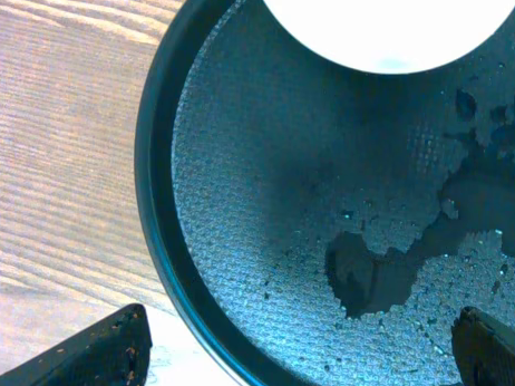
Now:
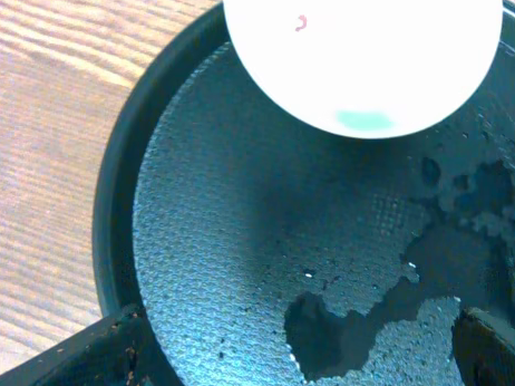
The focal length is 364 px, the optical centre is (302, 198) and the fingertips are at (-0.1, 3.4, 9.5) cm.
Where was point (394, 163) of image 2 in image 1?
[426, 99]
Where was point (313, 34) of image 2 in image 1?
out of view
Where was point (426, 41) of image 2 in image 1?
out of view
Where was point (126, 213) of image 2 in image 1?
[164, 166]
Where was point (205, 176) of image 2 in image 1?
[237, 126]
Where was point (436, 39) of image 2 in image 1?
out of view
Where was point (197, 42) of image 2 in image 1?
out of view
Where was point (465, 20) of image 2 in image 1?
out of view
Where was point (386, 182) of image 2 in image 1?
[419, 119]
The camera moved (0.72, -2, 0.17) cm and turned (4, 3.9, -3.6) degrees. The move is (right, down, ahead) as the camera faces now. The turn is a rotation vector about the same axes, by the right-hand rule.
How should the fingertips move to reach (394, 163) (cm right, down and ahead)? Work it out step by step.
Match in image 1: (426, 99)
Lens distortion: small
Corrected for the turn = (426, 99) rotated by (-4, -3.9, 3.6) degrees = (402, 134)
Parallax in y = 134 - 163 = -29 px
Pixels from centre = 134 - 198 = -64 px
Depth = (focal length * move down - pixels from centre * move ahead) / parallax = (364 * (-2) - (-64) * 0.17) / (-29) = (-728 - (-10.88)) / (-29) = -717.12 / (-29) = 24.7 cm
Right of the camera = (x - centre x) * depth / focal length = (394 - 302) * 24.7 / 364 = 6.2 cm
Down from the camera = (y - centre y) * depth / focal length = (163 - 198) * 24.7 / 364 = -2.4 cm
From the fingertips = (right, down, depth) - fingertips = (6.2, -2.4, 24.7) - (-0.1, 3.4, 9.5) = (6.3, -5.8, 15.2) cm
Would the fingertips close on that exact spot? no
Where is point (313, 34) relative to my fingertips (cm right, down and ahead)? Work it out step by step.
Match in image 1: out of view, so can't triangulate
Estimated depth ≈ 24.7 cm
Right of the camera = (x - centre x) * depth / focal length = (313 - 302) * 24.7 / 364 = 0.7 cm
Down from the camera = (y - centre y) * depth / focal length = (34 - 198) * 24.7 / 364 = -11.1 cm
From the fingertips = (right, down, depth) - fingertips = (0.7, -11.1, 24.7) - (-0.1, 3.4, 9.5) = (0.8, -14.5, 15.2) cm
Would the fingertips close on that exact spot? no
